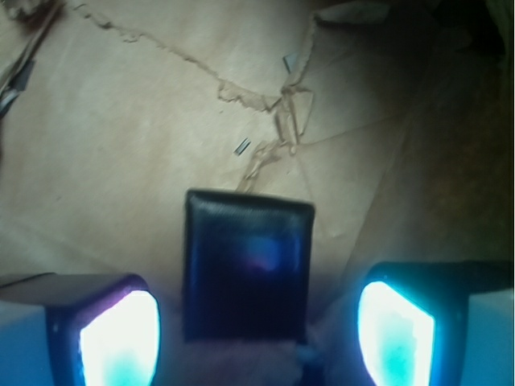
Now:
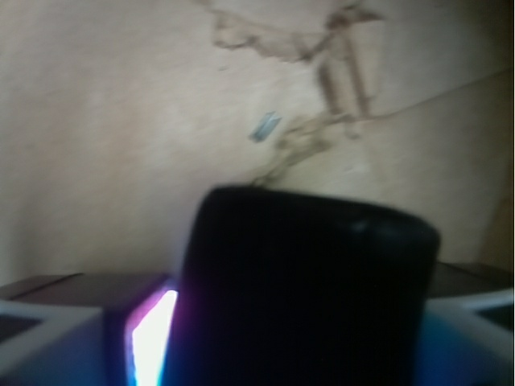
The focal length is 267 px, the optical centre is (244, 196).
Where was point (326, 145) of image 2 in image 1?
[277, 158]
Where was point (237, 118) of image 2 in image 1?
[228, 141]
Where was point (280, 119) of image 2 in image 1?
[250, 142]
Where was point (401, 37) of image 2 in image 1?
[321, 100]
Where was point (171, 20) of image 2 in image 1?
[193, 81]
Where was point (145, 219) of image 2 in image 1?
[170, 196]
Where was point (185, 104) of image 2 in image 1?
[198, 130]
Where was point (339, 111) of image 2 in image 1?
[284, 140]
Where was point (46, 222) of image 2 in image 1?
[106, 195]
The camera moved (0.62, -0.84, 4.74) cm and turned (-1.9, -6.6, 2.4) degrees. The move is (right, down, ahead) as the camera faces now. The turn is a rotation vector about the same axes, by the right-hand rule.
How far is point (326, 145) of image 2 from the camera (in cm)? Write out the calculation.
Match in image 1: (277, 158)
Lens distortion: small
With the camera's turn undone = (277, 158) rotated by (1.9, 6.6, -2.4) degrees = (307, 146)
Parallax in x = 307 - 326 = -19 px
Pixels from centre = 307 - 244 = 63 px
Depth = (focal length * move right - pixels from centre * move ahead) / parallax = (267 * 0.62 - 63 * 4.74) / (-19) = (165.54 - 298.62) / (-19) = -133.08 / (-19) = 7.0 cm
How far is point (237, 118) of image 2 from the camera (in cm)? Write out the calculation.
Match in image 1: (228, 141)
Lens distortion: small
With the camera's turn undone = (228, 141) rotated by (1.9, 6.6, -2.4) degrees = (256, 132)
Parallax in x = 256 - 237 = 19 px
Pixels from centre = 256 - 244 = 12 px
Depth = (focal length * move right - pixels from centre * move ahead) / parallax = (267 * 0.62 - 12 * 4.74) / 19 = (165.54 - 56.88) / 19 = 108.66 / 19 = 5.7 cm
